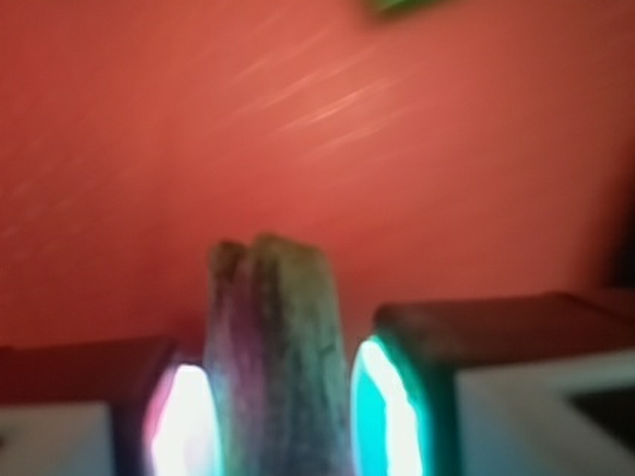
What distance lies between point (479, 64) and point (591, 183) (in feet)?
0.138

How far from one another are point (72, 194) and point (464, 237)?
3.72 inches

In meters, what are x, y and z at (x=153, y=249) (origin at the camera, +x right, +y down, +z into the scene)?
(-0.039, 0.003, 0.114)

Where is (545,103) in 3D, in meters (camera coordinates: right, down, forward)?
(0.057, -0.033, 0.121)

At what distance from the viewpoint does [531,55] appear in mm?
119

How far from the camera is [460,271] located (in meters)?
0.123

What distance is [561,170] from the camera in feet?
0.407

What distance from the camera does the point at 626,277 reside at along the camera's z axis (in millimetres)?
130

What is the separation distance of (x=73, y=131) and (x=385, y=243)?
0.256ft

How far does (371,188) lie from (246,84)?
0.125ft

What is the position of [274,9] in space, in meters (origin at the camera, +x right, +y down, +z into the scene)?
(-0.010, -0.052, 0.109)

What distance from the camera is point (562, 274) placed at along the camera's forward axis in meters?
0.127

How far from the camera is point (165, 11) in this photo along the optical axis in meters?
0.105

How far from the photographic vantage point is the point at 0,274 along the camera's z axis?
0.111m

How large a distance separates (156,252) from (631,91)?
0.126 m

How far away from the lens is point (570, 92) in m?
0.122

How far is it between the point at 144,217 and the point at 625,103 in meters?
0.124

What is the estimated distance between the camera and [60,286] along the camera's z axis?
11.3cm
